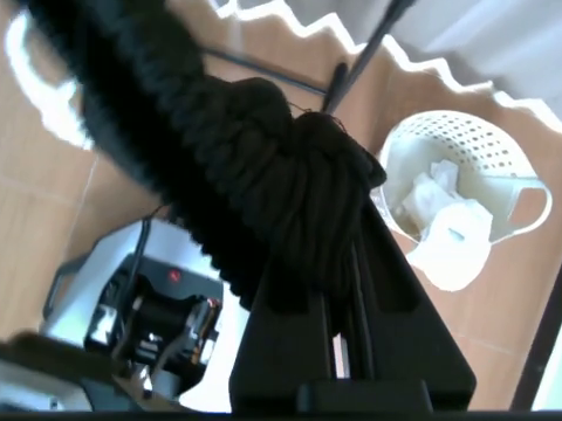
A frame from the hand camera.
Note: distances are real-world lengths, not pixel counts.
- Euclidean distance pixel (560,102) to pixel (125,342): 145.8 centimetres.
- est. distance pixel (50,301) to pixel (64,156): 48.2 centimetres.
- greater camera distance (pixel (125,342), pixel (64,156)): Pixel (64,156).
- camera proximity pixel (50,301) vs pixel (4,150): Pixel (50,301).
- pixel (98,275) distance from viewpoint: 100.6 centimetres.
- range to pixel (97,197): 125.9 centimetres.
